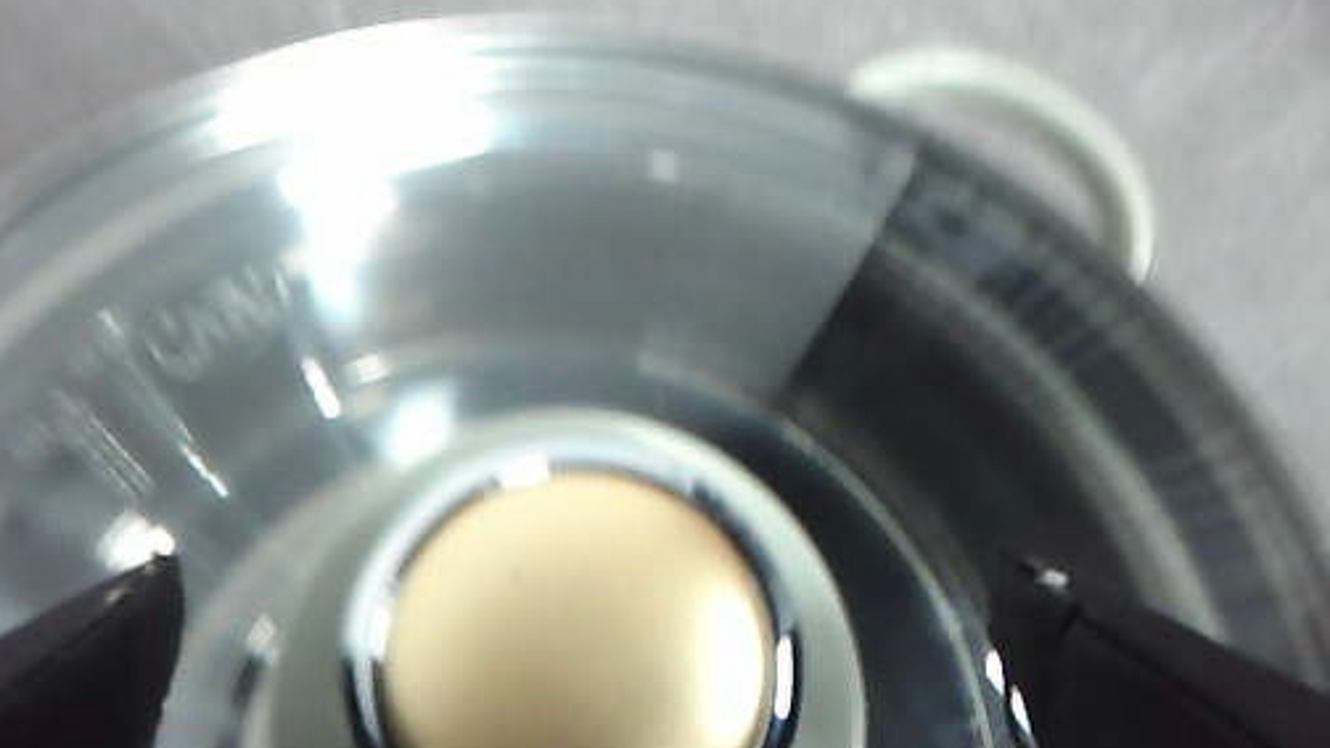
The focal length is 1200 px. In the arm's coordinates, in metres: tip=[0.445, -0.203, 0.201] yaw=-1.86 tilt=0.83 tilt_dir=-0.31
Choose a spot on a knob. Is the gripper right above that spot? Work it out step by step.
Knob: at (575, 675)
Where the gripper would land: (587, 587)
Gap right in the image: about -0.001 m
Gap up in the image: about -0.012 m
Image right, in the arm's axes = (cos(yaw), sin(yaw)) = (cos(-1.86), sin(-1.86)) = (-0.285, -0.958)
Image up, in the arm's axes = (-sin(yaw), cos(yaw)) = (0.958, -0.285)
Move = gap right * image right + gap up * image up = -0.001 * (-0.285, -0.958) + (-0.012) * (0.958, -0.285) = (-0.011, 0.004) m
Goal = tip + move = (0.445, -0.203) + (-0.011, 0.004) = (0.434, -0.199) m
Length of the move = sqrt((-0.011)^2 + 0.004^2) = 0.012 m
Lined up (within 0.02 m)? 0.012 < 0.02, so yes
